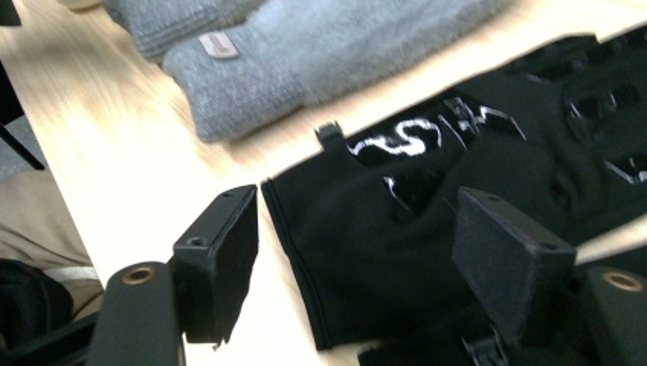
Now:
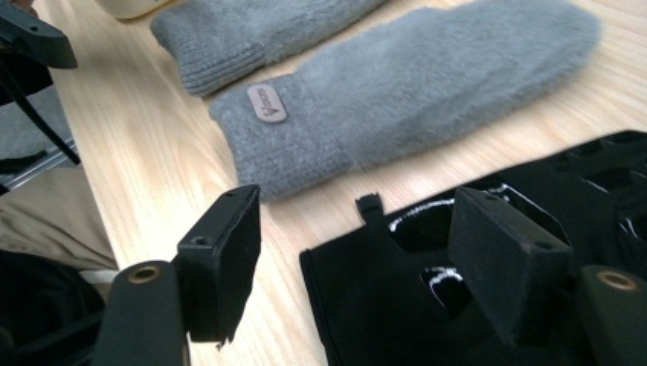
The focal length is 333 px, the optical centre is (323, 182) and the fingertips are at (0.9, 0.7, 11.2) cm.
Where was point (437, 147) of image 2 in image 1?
[390, 75]
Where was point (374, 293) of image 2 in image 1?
[338, 207]
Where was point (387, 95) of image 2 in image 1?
[334, 22]
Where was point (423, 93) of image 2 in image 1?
[369, 18]
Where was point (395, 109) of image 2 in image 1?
[344, 33]
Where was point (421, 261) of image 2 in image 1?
[384, 172]
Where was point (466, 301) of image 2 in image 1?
[428, 197]
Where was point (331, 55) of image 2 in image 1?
[280, 3]
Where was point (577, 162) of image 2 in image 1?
[523, 65]
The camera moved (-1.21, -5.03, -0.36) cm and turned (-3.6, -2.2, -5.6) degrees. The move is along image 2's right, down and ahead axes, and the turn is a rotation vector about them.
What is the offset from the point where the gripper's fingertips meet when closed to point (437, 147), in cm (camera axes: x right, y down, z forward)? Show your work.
In image 1: (390, 75)
Lens distortion: small
Corrected for the turn = (390, 75) rotated by (3.6, 2.2, 5.6) degrees = (417, 58)
Parallax in y = 58 - 147 = -89 px
Pixels from centre = 58 - 182 = -124 px
Depth = (focal length · move down - pixels from centre · move ahead) / parallax = (333 · (-5.03) - (-124) · (-0.36)) / (-89) = (-1674.99 - 44.64) / (-89) = -1719.63 / (-89) = 19.3 cm
Right of the camera = (x - centre x) · depth / focal length = (437 - 323) · 19.3 / 333 = 6.6 cm
Down from the camera = (y - centre y) · depth / focal length = (147 - 182) · 19.3 / 333 = -2.0 cm
Offset = (right, down, depth) - fingertips = (6.6, -2.0, 19.3) - (0.9, 0.7, 11.2) = (5.7, -2.7, 8.1) cm
Is that point where the fingertips would close? no
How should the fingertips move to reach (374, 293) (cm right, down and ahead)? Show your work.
In image 1: (338, 207)
Lens distortion: small
Corrected for the turn = (338, 207) rotated by (3.6, 2.2, 5.6) degrees = (349, 188)
Parallax in y = 188 - 293 = -105 px
Pixels from centre = 188 - 182 = 6 px
Depth = (focal length · move down - pixels from centre · move ahead) / parallax = (333 · (-5.03) - 6 · (-0.36)) / (-105) = (-1674.99 - (-2.16)) / (-105) = -1672.83 / (-105) = 15.9 cm
Right of the camera = (x - centre x) · depth / focal length = (374 - 323) · 15.9 / 333 = 2.4 cm
Down from the camera = (y - centre y) · depth / focal length = (293 - 182) · 15.9 / 333 = 5.3 cm
Offset = (right, down, depth) - fingertips = (2.4, 5.3, 15.9) - (0.9, 0.7, 11.2) = (1.5, 4.6, 4.7) cm
Is that point where the fingertips would close? no
